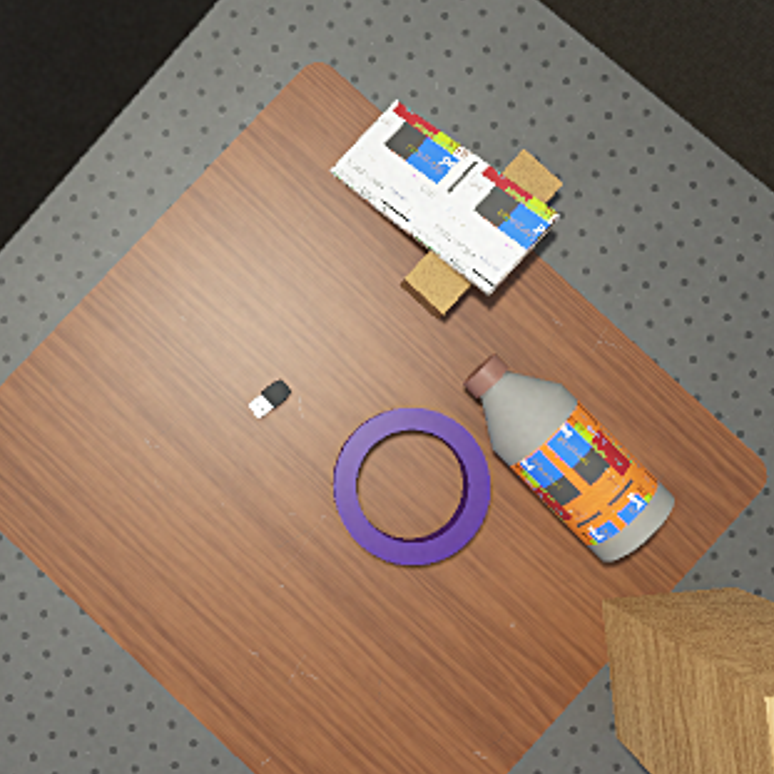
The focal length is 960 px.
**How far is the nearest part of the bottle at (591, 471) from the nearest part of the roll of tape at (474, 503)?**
0.7 cm.

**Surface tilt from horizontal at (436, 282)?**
1°.

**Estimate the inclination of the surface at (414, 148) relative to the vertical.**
70°.

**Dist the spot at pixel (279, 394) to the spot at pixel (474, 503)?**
15.1 cm.

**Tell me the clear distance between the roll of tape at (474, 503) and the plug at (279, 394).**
5.1 cm.

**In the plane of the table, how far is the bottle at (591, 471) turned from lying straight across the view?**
45°.

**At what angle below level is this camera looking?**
85°.

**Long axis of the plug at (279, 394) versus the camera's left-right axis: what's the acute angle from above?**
39°.

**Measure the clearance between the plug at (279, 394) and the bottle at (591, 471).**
11.7 cm.

